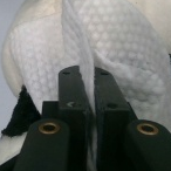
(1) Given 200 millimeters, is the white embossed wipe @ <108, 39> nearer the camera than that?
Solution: yes
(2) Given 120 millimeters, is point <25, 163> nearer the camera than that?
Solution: yes
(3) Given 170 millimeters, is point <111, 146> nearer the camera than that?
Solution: yes
